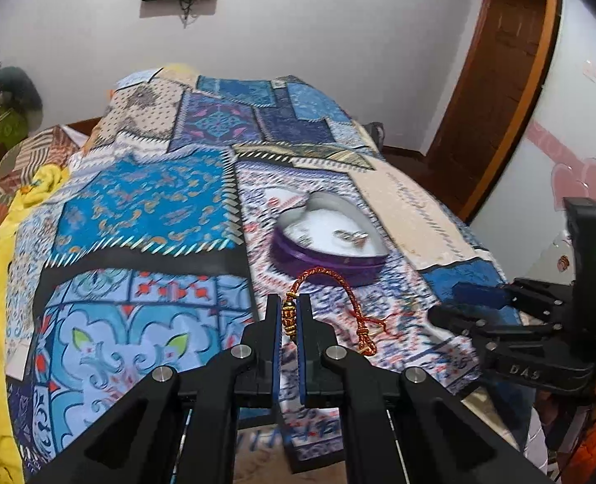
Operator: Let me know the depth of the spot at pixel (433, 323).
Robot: 171 mm
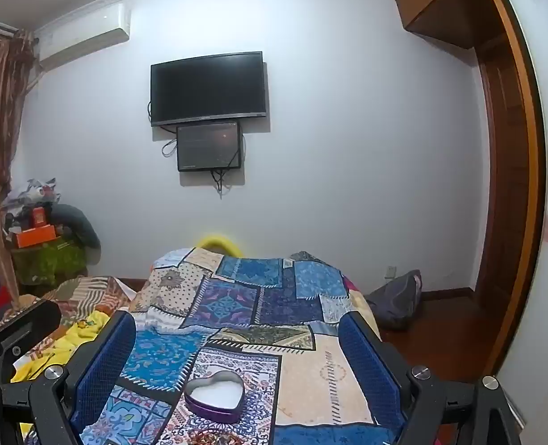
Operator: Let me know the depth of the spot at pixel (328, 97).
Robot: 1619 mm
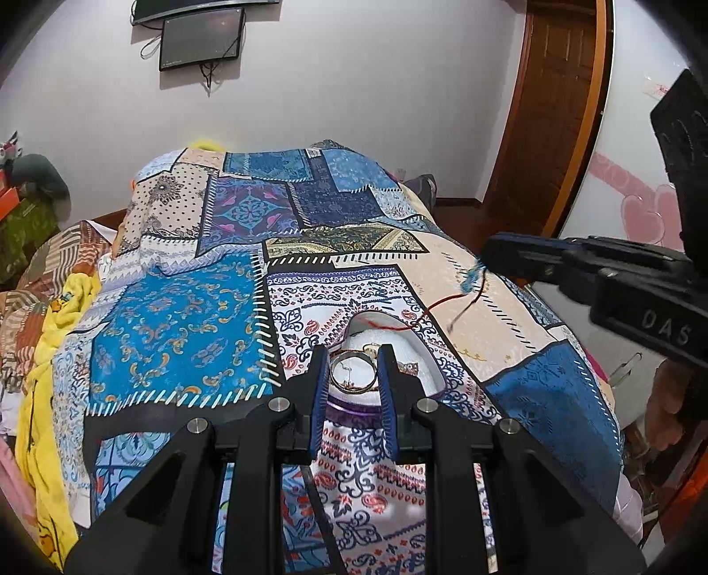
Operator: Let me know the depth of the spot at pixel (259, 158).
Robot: 734 mm
